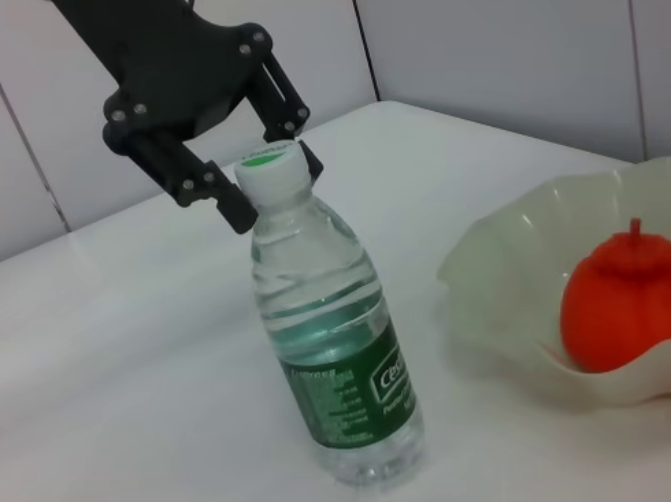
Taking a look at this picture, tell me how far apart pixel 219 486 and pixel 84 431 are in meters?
0.131

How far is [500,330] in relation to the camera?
0.489 metres

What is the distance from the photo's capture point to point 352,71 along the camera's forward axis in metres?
1.002

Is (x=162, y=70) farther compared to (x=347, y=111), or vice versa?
(x=347, y=111)

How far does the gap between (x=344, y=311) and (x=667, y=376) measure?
15.8 centimetres

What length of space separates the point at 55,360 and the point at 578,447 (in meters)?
0.407

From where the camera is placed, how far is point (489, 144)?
0.802 meters

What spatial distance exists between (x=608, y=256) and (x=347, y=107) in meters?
0.612

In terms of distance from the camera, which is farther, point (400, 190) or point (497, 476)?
point (400, 190)

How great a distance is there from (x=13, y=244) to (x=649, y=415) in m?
0.674

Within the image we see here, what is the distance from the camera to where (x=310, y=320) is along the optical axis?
37.1cm

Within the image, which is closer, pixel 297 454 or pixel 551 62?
pixel 297 454

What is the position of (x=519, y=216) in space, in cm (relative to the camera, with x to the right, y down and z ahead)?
(12.0, -2.2, 54.3)

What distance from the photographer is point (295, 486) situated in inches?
17.55

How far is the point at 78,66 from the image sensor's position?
2.786ft

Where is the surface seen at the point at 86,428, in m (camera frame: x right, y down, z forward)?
(-0.165, 0.118, 0.548)

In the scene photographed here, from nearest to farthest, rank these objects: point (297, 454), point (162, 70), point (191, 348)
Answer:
point (162, 70)
point (297, 454)
point (191, 348)

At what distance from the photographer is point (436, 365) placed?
51.0 cm

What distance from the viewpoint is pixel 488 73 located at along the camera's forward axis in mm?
831

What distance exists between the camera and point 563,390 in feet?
1.453

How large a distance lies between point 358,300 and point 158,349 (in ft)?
0.935

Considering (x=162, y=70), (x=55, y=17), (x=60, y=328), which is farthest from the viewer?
(x=55, y=17)

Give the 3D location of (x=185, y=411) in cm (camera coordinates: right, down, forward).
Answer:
(-9.8, 10.4, 53.6)
